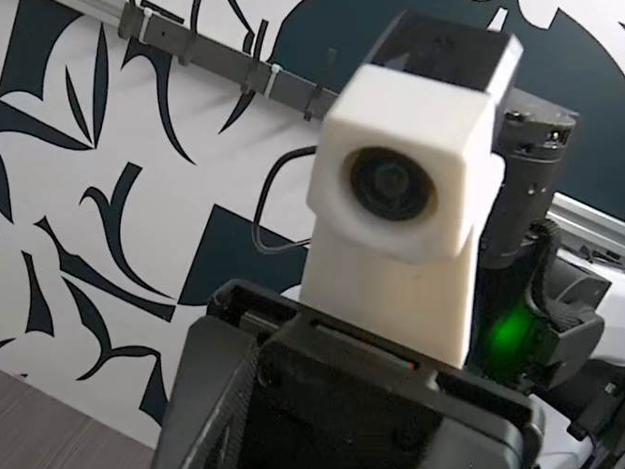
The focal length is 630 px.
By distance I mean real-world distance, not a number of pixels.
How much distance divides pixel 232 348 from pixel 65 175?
2.250 feet

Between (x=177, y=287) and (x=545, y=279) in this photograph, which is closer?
(x=545, y=279)

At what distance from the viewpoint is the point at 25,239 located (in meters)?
0.80

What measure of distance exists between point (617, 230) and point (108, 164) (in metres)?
0.58

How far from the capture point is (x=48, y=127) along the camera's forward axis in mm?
767

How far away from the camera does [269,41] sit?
0.73 meters

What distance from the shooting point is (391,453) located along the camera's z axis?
0.17m

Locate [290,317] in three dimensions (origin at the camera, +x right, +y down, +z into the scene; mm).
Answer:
(-7, 24, 190)

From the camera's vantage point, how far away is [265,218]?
2.510ft

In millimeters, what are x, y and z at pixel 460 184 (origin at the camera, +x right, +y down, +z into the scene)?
(28, -9, 128)

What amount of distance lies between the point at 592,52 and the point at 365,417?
63.7 centimetres

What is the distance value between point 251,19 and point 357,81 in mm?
625

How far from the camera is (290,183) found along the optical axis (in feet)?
2.48

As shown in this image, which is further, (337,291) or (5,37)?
(5,37)

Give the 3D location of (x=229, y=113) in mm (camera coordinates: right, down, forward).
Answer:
(-102, -131, 744)

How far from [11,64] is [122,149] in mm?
172

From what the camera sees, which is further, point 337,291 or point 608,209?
point 608,209

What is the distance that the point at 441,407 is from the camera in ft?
0.54

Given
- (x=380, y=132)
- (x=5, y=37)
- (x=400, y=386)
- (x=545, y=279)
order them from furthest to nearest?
1. (x=5, y=37)
2. (x=545, y=279)
3. (x=400, y=386)
4. (x=380, y=132)

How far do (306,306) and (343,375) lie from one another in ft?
0.10

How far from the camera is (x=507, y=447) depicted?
6.26 inches

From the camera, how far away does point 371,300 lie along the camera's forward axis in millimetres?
181

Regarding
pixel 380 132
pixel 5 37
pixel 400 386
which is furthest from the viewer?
pixel 5 37
